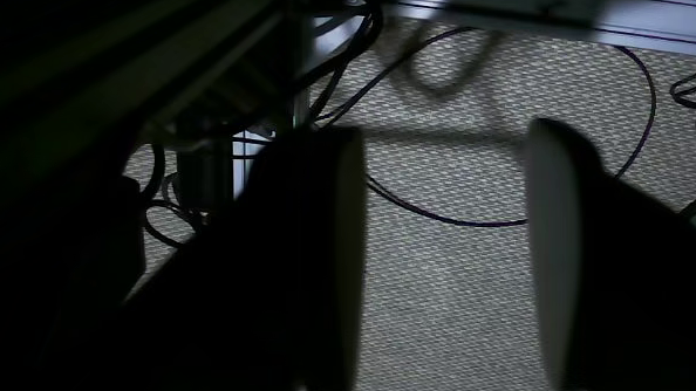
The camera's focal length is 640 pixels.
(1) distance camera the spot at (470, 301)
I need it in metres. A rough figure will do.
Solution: 0.92
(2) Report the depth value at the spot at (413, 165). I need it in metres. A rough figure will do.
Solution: 0.83
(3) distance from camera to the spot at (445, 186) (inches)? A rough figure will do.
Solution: 33
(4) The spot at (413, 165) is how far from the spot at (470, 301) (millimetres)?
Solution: 232
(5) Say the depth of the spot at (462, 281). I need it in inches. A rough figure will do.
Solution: 36
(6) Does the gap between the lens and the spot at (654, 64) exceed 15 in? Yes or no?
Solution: yes
